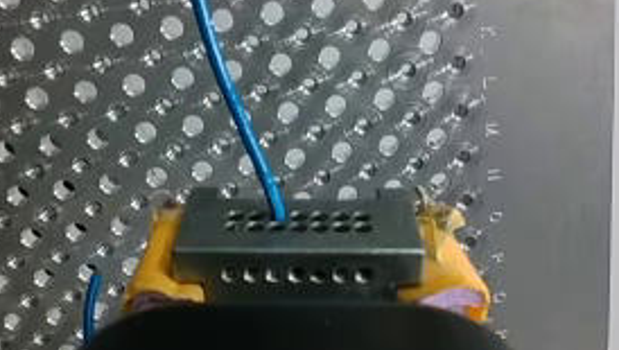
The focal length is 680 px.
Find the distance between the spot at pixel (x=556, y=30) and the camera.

30.0 cm, roughly.

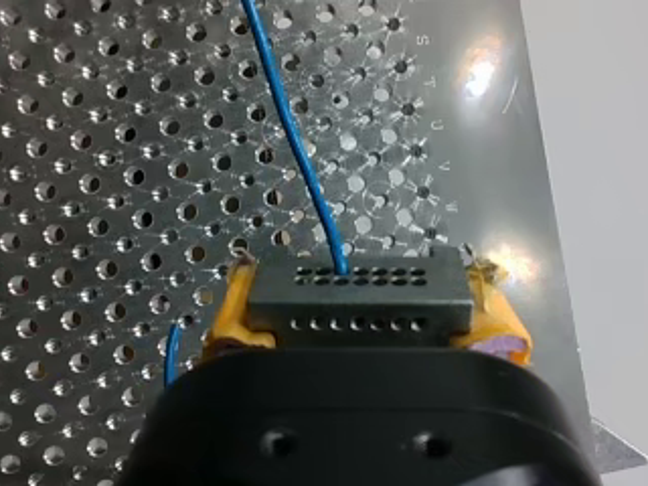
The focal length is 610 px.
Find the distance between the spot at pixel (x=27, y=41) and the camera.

30.4 cm, roughly.

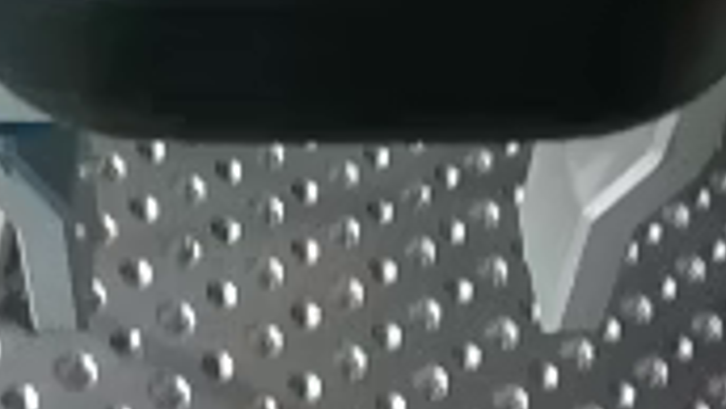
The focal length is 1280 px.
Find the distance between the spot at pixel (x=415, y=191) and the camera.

33.2 cm, roughly.

